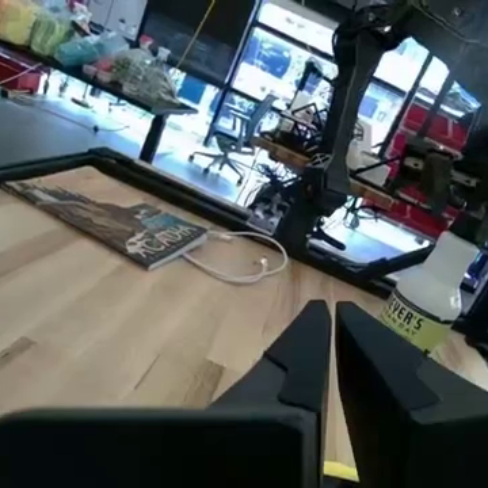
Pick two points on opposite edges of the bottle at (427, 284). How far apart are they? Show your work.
Actual span ≈ 6.0 cm
Edge pixels: (407, 272), (462, 306)
Span in pixels = √((462 − 407)² + (306 − 272)²) = 65 px
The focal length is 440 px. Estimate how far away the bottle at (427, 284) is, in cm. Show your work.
Depth = focal length × actual span / span in pixels = 440 × 6.0 / 65 = 40.6 cm
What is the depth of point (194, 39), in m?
4.14
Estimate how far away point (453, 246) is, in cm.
42.1
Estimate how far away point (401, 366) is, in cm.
7.2
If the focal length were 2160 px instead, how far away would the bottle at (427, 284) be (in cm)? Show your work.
Depth = focal length × actual span / span in pixels = 2160 × 6.0 / 65 = 199.4 cm
